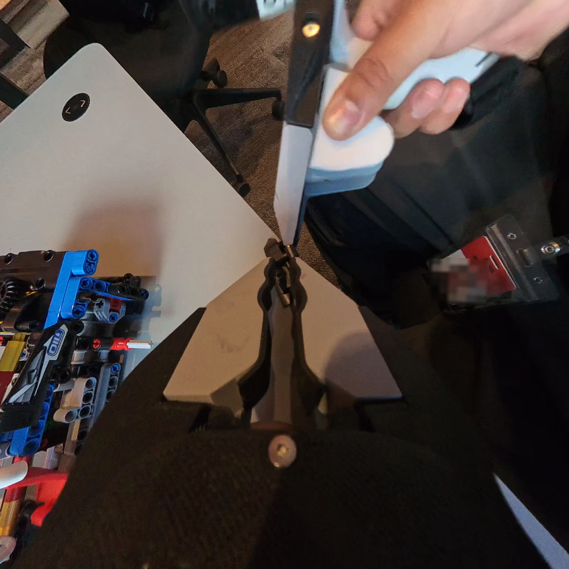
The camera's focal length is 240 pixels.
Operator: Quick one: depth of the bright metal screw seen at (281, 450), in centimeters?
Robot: 5.3cm
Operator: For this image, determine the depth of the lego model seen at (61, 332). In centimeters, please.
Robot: 11.8cm
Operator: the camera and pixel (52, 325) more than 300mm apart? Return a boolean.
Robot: false
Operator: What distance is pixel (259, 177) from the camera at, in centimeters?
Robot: 99.6cm
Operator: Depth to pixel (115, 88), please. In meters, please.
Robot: 0.238m
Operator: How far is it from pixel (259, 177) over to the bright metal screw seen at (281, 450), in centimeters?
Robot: 106.4cm
